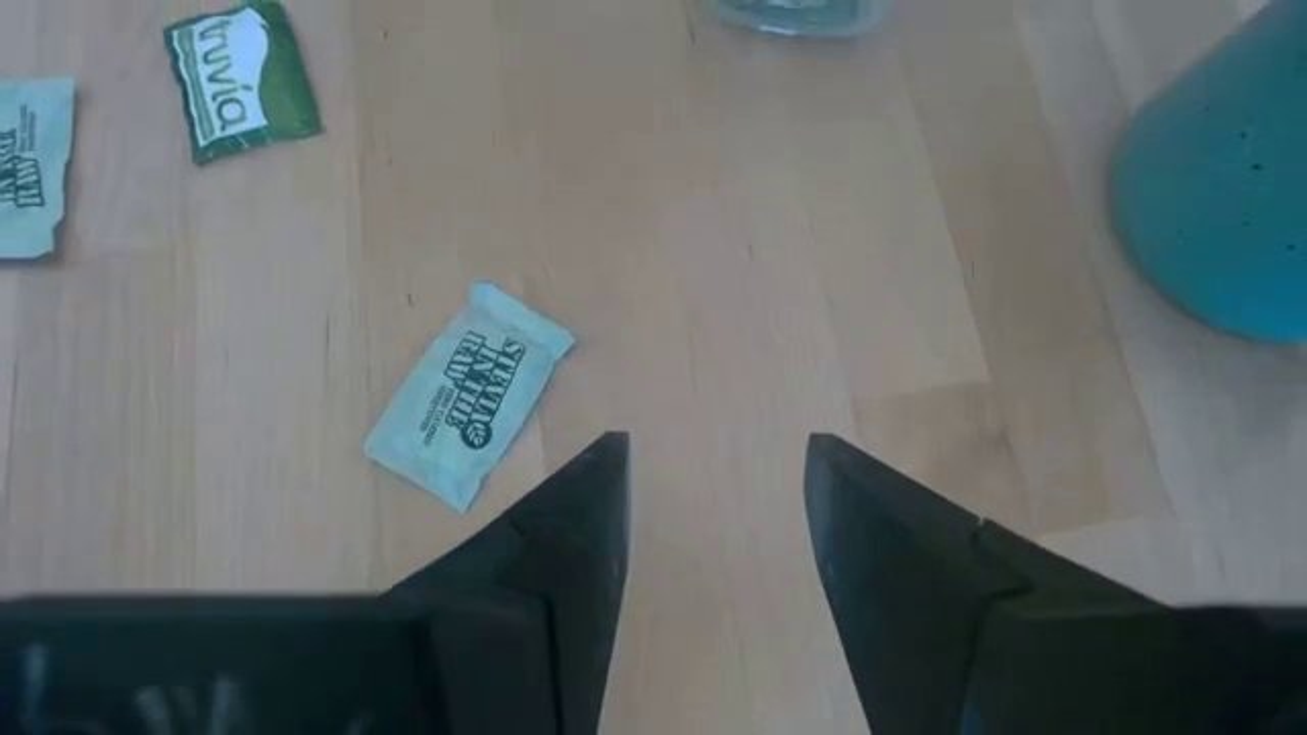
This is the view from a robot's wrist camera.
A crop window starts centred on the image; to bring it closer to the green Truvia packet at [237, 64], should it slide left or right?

Left.

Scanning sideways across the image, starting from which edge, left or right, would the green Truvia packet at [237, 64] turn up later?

Right.

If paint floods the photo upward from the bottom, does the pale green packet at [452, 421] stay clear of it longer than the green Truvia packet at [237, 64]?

No.

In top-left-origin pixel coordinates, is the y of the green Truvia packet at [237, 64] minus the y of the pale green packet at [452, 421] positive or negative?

Negative.

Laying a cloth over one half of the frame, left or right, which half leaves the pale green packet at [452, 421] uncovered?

Right.

